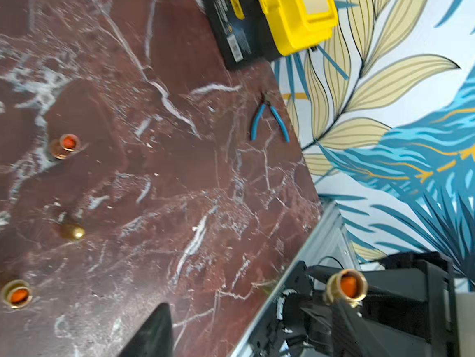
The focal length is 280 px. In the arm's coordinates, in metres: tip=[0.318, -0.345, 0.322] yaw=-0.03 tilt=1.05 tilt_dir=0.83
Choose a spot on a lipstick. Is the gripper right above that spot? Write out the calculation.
Lipstick: pixel (347, 287)
Spot straight below the gripper: (36, 258)
Gap right in the image: about 0.089 m
Gap up in the image: about -0.005 m
Image right, in the arm's axes = (cos(yaw), sin(yaw)) = (cos(-0.03), sin(-0.03)) = (1.000, -0.030)
Image up, in the arm's axes = (-sin(yaw), cos(yaw)) = (0.030, 1.000)
Move = gap right * image right + gap up * image up = 0.089 * (1.000, -0.030) + (-0.005) * (0.030, 1.000) = (0.089, -0.008) m
Target = tip + move = (0.318, -0.345) + (0.089, -0.008) = (0.407, -0.353) m
Length of the move = sqrt(0.089^2 + (-0.008)^2) = 0.089 m
Lined up (within 0.02 m)? 0.089 >= 0.02, so no
